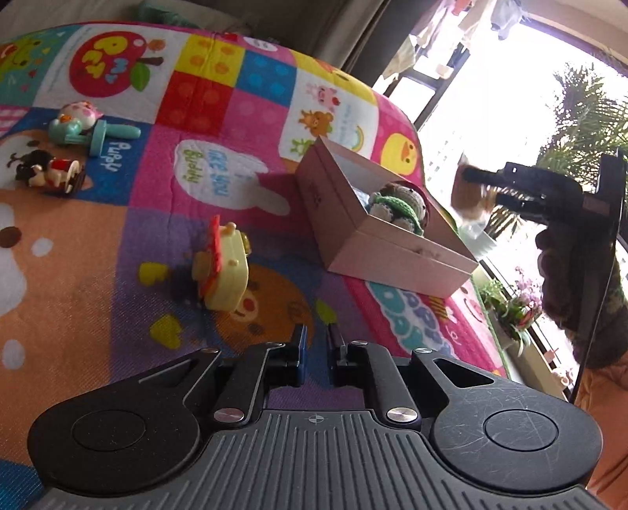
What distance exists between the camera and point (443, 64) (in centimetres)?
214.2

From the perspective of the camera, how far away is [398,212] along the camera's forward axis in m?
0.295

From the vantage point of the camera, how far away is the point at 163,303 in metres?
0.164

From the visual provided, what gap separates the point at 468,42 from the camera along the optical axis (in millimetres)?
1450

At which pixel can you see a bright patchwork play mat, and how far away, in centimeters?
(220, 98), 37.3 centimeters

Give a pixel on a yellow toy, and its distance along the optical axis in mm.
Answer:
[224,271], 161 mm

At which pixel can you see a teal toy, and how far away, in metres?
[84, 128], 0.212 metres

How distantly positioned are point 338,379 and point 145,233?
177mm

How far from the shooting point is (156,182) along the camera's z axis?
24.4cm

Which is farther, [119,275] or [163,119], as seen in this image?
[163,119]

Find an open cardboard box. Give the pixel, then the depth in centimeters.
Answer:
(387, 251), 27.5 centimeters

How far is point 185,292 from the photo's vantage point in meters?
0.180

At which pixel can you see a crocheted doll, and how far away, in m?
[400, 204], 0.298 m

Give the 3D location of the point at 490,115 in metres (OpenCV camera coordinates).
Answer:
(1.519, -1.244, 1.990)

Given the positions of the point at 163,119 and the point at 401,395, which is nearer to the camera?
the point at 401,395

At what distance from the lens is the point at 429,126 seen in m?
2.537

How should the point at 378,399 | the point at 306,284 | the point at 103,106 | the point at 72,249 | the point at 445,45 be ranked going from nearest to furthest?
1. the point at 378,399
2. the point at 72,249
3. the point at 306,284
4. the point at 103,106
5. the point at 445,45

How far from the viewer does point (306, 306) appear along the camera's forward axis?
0.231 m

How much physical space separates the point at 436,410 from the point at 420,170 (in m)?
0.680

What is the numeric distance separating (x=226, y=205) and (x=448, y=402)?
258mm

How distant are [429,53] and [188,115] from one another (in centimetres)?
261.2

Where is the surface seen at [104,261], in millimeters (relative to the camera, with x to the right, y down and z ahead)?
(-139, 1, 158)
